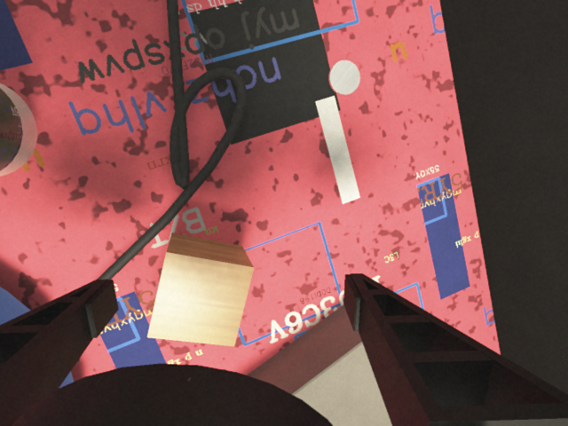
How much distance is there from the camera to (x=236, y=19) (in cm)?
17.8

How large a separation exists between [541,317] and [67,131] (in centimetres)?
77.4

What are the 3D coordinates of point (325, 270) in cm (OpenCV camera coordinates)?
(2.6, 3.7, 21.5)

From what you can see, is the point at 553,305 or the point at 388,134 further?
the point at 553,305

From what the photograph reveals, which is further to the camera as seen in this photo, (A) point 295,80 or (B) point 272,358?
(B) point 272,358

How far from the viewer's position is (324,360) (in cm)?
18.7

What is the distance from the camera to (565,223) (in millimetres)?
520

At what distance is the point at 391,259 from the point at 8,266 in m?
0.220

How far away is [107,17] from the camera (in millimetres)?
163

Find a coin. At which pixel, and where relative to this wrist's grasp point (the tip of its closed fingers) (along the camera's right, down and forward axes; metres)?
[344,77], offset (0.055, -0.108, 0.070)

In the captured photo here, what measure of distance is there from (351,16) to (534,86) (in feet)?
1.468

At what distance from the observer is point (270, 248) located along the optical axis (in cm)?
20.3

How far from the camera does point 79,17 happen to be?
0.160m

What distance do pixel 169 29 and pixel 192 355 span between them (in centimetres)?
18.0

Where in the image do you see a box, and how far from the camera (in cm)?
[329,374], 18.1 cm

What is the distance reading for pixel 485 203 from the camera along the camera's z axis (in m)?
0.658

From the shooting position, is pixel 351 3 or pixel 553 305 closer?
pixel 351 3

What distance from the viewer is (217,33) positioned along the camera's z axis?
0.580 ft

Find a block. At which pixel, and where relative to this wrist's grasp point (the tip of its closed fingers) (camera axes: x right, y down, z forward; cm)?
[201, 291], offset (-1.8, 0.7, 2.9)

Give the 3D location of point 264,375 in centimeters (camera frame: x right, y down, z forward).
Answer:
(-1.1, 9.8, 20.2)
